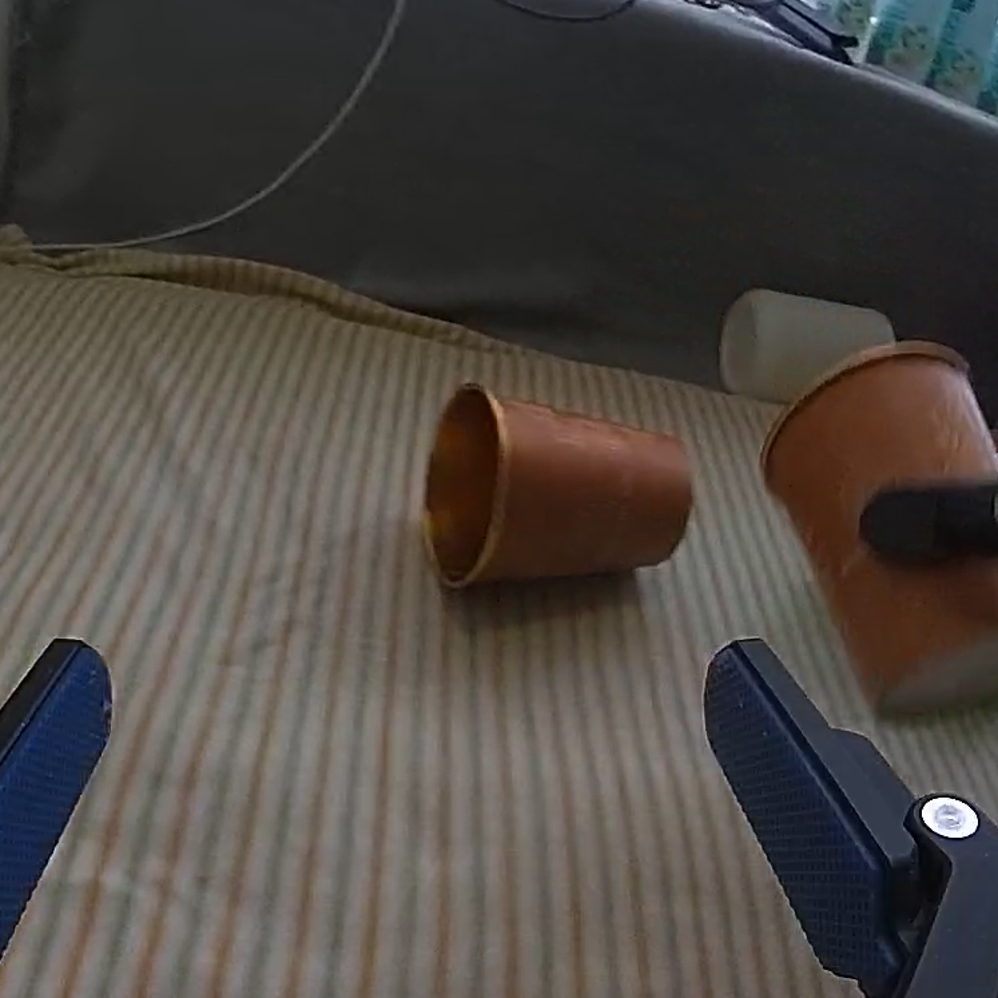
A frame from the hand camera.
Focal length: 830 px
### If you traced a finger across the picture starting from its right side, would it hit the copper-orange paper cup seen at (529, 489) after the white cylinder seen at (782, 345)?
yes

### For a person standing opposite the camera and facing it, which side of the copper-orange paper cup is the white cylinder seen at (782, 345) on from their point of view, left or right?
left

### Suppose someone insists the copper-orange paper cup is not farther from the camera than the white cylinder seen at (782, 345). Are they wrong or right?
right

